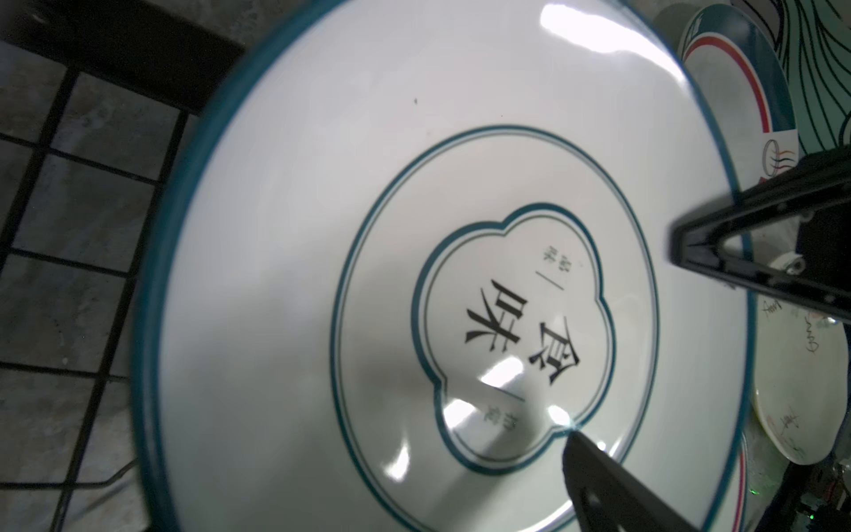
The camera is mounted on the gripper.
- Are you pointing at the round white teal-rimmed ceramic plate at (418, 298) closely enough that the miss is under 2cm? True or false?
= false
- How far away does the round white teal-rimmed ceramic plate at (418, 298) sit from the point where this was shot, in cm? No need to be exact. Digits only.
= 9
